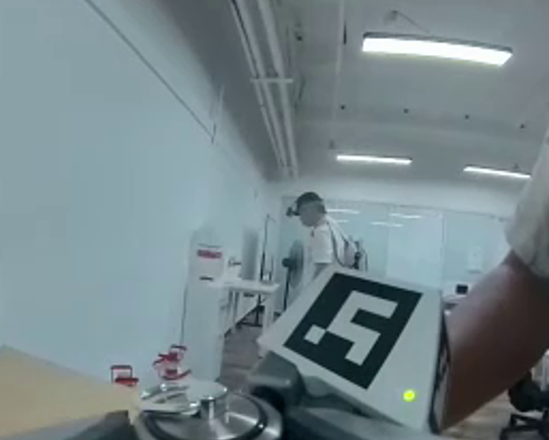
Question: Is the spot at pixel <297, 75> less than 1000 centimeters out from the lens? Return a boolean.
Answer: true

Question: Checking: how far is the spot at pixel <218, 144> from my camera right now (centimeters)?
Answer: 324.7 centimeters, roughly.

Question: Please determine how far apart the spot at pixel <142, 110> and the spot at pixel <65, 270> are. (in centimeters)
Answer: 104.3 centimeters

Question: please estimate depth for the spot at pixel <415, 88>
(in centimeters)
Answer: It's about 480.5 centimeters away.

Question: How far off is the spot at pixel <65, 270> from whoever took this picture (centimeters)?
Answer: Approximately 112.1 centimeters.

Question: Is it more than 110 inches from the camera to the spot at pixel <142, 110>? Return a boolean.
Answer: false

